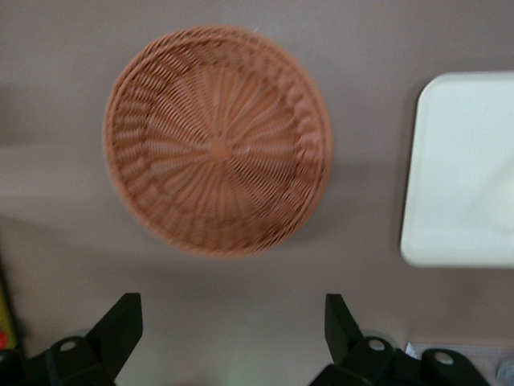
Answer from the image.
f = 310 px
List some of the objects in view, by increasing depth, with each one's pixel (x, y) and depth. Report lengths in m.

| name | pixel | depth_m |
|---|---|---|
| round brown wicker basket | [217, 140] | 0.434 |
| white plastic tray | [459, 210] | 0.446 |

